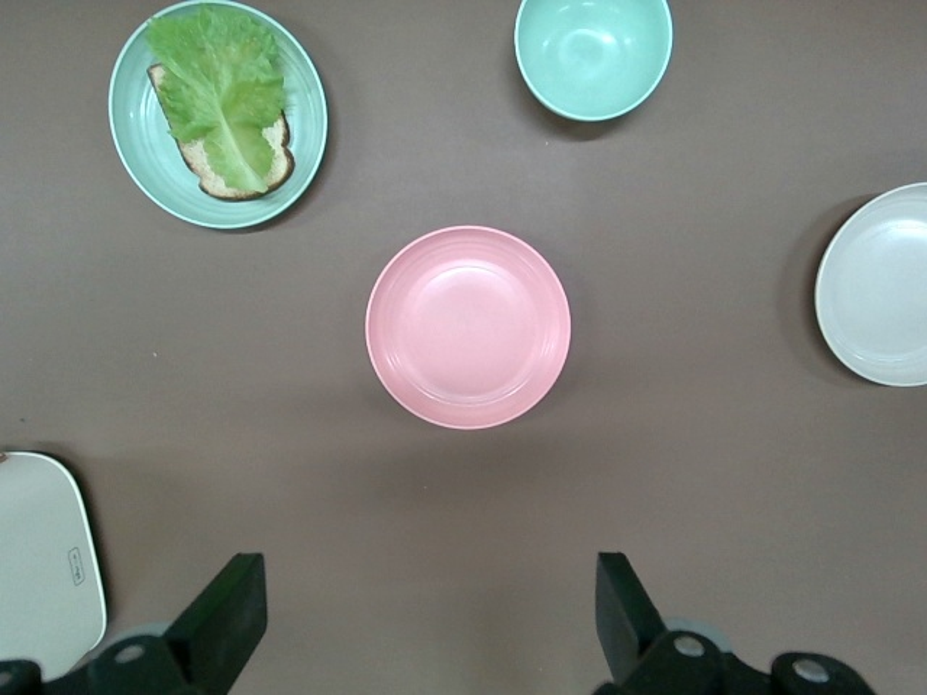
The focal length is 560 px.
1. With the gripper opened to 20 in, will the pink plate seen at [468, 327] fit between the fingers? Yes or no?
Yes.
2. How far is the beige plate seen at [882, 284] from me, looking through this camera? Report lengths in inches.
~21.4 in.
